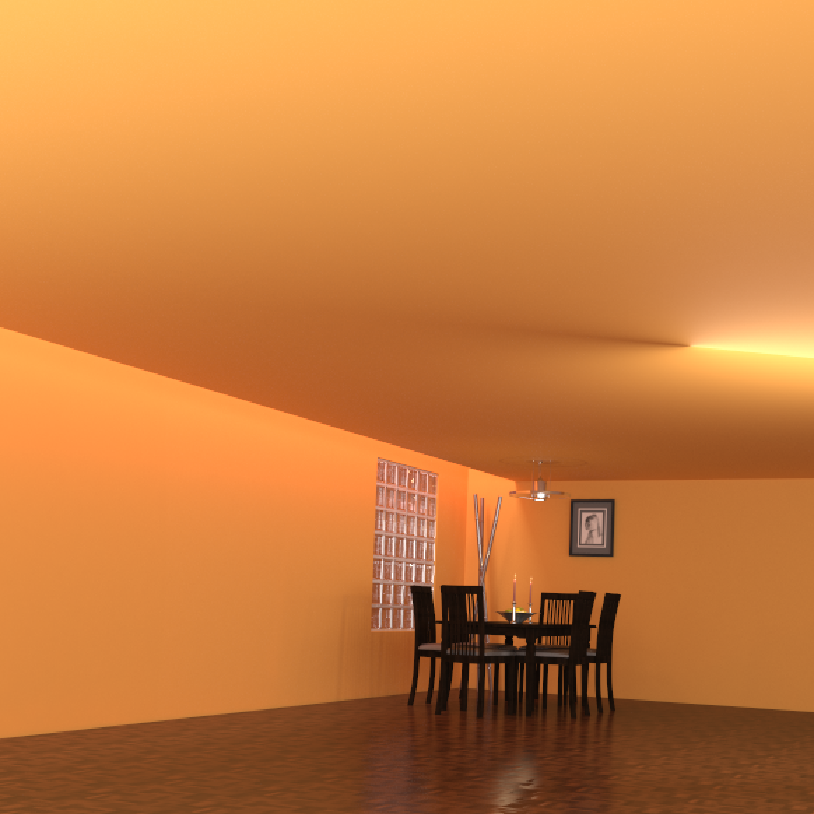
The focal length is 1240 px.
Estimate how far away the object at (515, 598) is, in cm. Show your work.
Edge pixels: (515, 574), (514, 623)
Real span ~ 31.8 cm
Span in pixels = sqrt((515 - 514)**2 + (623 - 574)**2) = 49 px
Depth = focal length * real span / span in pixels = 1240 * 31.8 / 49 = 804.7 cm
